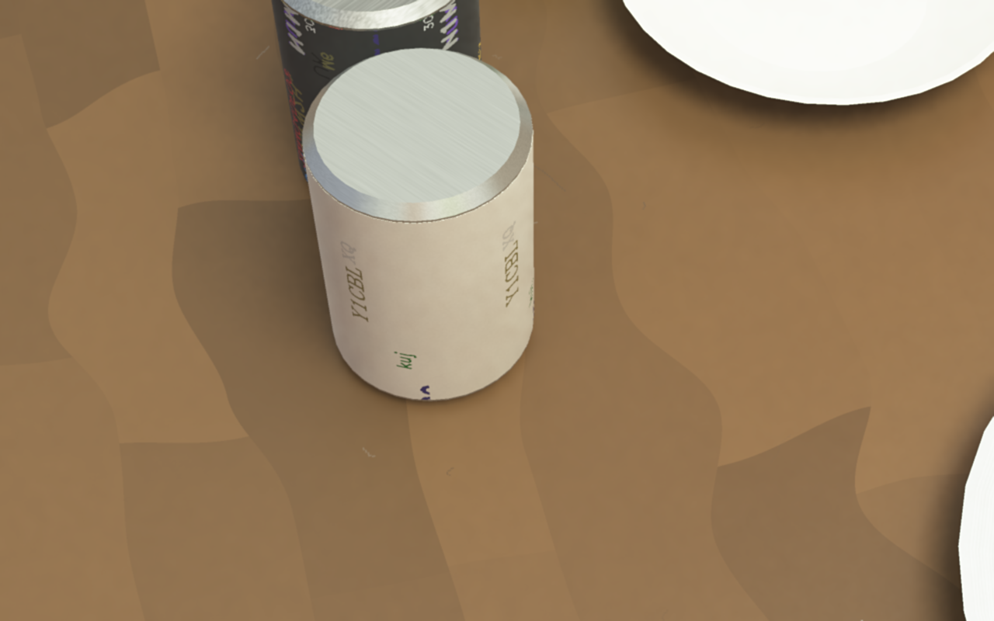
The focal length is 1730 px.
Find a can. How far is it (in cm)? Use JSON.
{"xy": [424, 220], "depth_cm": 53.3}
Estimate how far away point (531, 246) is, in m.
0.591
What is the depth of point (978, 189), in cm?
67.3
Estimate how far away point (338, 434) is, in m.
0.613
